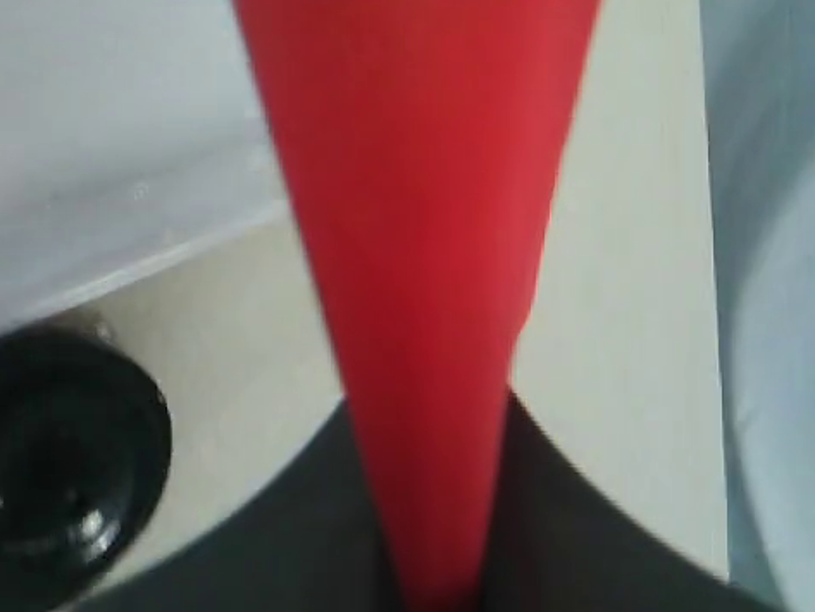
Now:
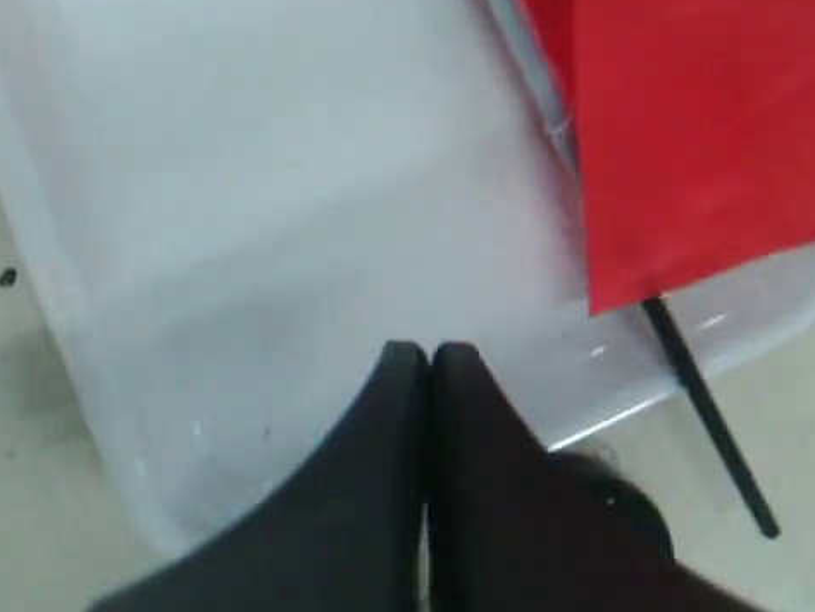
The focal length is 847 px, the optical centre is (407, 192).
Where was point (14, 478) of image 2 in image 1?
out of view
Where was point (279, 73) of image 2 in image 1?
out of view
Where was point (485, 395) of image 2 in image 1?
on the gripper
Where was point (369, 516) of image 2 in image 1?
on the gripper
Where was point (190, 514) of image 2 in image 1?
out of view
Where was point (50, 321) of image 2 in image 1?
out of view
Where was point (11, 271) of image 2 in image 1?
out of view
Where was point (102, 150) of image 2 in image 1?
out of view
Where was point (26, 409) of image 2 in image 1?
out of view
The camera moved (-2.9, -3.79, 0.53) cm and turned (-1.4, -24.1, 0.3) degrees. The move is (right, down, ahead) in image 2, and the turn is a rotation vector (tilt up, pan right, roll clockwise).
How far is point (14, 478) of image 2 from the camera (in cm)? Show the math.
In image 1: out of view, so can't triangulate
Estimated depth ~ 18.5 cm
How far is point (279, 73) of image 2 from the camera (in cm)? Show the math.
In image 1: out of view, so can't triangulate
Estimated depth ~ 19.7 cm
